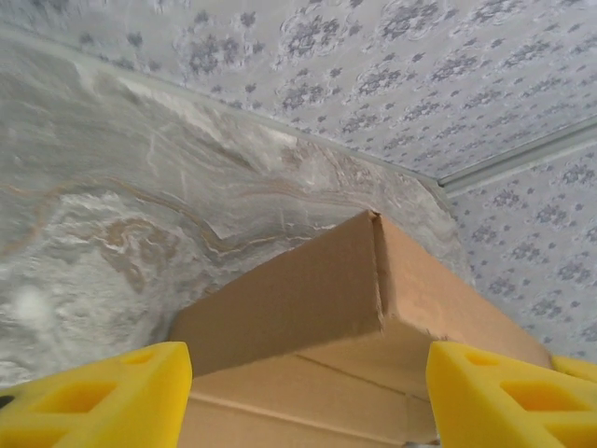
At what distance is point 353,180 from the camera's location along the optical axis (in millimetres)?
492

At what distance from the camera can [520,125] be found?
0.617 meters

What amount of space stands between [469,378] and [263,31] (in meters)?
0.299

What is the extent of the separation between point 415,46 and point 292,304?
1.003ft

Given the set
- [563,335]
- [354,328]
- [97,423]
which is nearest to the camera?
[97,423]

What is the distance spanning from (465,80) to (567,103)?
0.257m

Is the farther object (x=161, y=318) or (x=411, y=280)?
(x=161, y=318)

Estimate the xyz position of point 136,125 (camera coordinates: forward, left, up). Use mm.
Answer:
(270, 124, 74)

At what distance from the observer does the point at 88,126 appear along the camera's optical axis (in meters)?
0.242

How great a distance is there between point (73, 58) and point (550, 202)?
0.800m

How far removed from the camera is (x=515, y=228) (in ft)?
2.467

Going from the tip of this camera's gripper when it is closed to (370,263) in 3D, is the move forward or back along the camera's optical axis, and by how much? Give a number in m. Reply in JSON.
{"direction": "forward", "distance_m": 0.051}

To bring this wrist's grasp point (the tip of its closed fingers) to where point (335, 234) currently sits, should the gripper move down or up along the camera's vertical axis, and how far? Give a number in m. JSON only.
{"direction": "up", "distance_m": 0.030}

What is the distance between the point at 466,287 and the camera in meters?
0.195

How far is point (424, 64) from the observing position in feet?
1.277

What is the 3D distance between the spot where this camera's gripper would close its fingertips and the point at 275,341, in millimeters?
72

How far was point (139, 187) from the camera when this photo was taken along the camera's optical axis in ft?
0.840

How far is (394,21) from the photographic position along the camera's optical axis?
1.039 ft

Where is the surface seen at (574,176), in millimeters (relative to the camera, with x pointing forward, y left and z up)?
(693, -519, 91)

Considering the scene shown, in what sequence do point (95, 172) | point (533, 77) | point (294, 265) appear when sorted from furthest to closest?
1. point (533, 77)
2. point (95, 172)
3. point (294, 265)

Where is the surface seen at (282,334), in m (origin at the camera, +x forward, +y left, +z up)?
(0.160, 0.009, -0.048)

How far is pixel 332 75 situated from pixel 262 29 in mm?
101

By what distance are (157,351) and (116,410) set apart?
0.073 feet

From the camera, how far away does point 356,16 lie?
30.1 centimetres

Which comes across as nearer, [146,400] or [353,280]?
[146,400]

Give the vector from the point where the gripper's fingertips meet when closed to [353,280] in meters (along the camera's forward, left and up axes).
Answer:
(0.053, -0.019, 0.013)

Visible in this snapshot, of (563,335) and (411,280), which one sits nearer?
(411,280)
